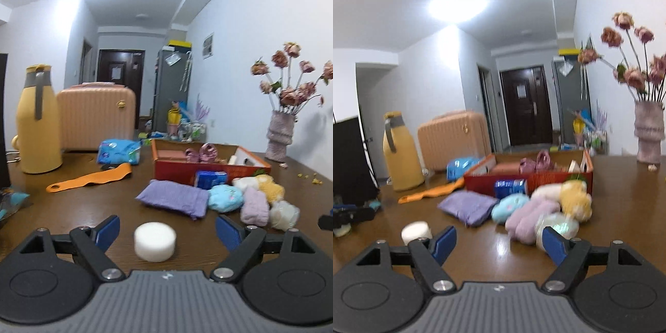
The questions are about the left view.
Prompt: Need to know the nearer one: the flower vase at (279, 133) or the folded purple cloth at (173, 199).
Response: The folded purple cloth

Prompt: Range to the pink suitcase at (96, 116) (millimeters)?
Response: 609 mm

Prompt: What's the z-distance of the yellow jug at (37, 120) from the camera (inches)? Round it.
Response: 16 in

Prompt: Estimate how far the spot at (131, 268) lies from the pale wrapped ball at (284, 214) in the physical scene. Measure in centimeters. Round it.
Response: 28 cm

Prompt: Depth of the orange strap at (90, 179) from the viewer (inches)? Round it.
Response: 18 in

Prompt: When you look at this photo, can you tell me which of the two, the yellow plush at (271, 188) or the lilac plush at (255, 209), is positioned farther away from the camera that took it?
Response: The yellow plush

